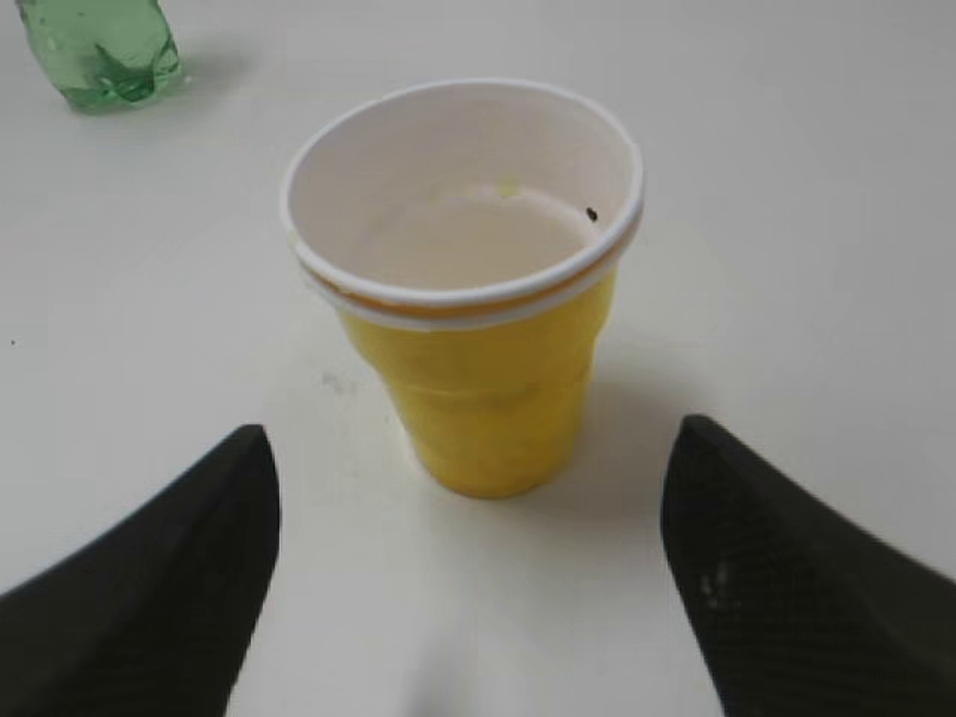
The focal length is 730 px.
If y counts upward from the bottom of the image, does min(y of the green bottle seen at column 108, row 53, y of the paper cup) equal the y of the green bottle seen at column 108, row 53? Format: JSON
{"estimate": "no"}
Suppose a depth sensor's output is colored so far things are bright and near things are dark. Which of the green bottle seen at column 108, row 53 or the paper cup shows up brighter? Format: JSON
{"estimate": "the green bottle"}
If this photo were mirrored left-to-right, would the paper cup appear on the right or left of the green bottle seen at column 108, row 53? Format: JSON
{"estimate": "left"}
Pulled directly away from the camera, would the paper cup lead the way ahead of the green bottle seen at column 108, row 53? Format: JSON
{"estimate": "no"}
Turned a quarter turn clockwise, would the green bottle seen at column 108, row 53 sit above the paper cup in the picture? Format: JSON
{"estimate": "yes"}
